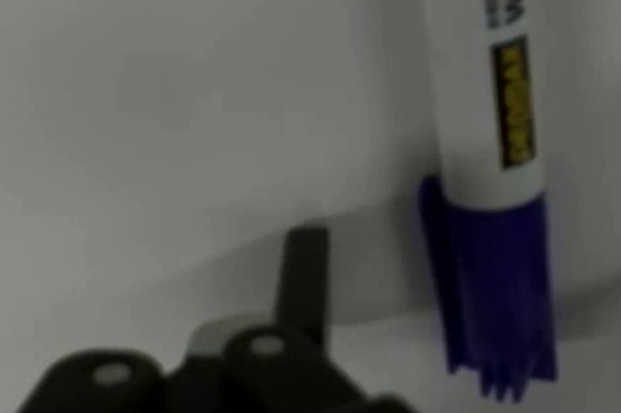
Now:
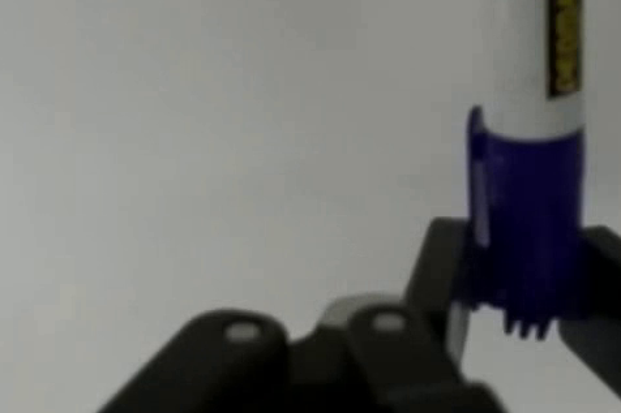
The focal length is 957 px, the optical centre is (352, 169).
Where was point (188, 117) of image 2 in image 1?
out of view
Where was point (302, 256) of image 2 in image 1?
out of view
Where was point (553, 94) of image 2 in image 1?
moved
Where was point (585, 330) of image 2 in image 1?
on the gripper
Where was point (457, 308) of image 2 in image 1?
on the gripper
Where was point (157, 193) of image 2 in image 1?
out of view
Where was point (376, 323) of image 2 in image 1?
on the gripper
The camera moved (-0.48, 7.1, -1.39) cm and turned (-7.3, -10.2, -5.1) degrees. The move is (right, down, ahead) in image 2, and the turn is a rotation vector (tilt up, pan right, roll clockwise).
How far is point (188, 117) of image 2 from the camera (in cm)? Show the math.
Same point in image 1: out of view, so can't triangulate
Estimated depth: about 23.7 cm
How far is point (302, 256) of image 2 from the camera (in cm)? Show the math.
Same point in image 1: out of view, so can't triangulate
Estimated depth: about 25.5 cm
